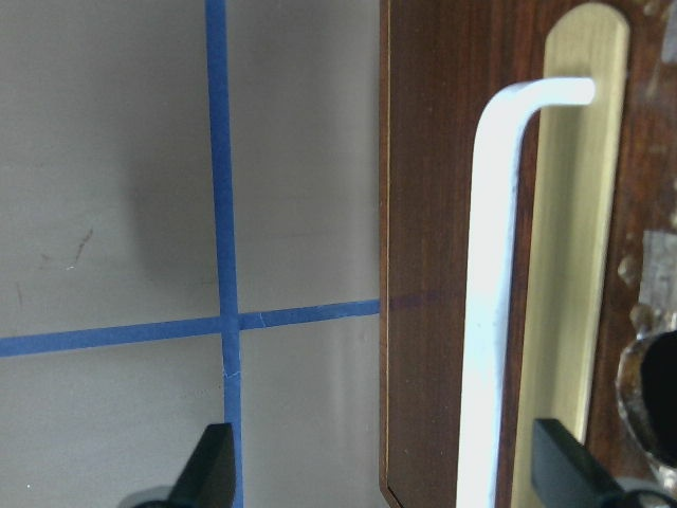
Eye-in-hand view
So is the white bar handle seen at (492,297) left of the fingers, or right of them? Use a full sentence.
In this image, the white bar handle seen at (492,297) sits on the gripper's right.
